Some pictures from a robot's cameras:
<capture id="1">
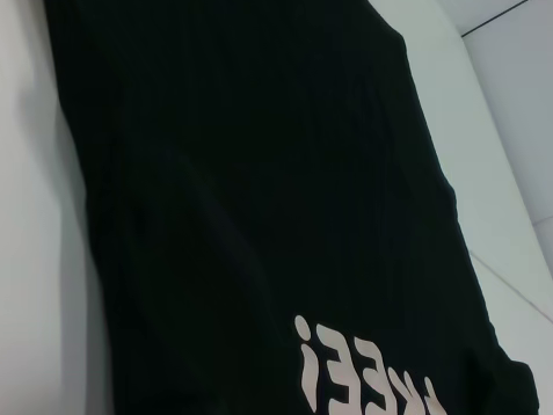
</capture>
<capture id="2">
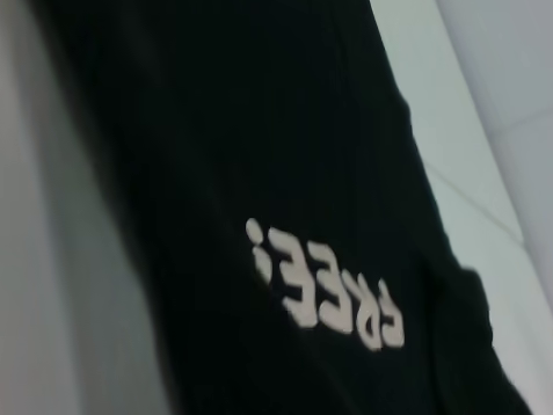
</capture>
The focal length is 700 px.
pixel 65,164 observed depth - 264 mm
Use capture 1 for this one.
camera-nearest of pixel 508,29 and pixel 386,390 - pixel 386,390
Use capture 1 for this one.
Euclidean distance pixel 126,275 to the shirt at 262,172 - 153 mm
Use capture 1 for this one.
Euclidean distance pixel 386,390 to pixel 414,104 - 401 mm
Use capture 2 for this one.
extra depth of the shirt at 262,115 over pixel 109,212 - 154 mm
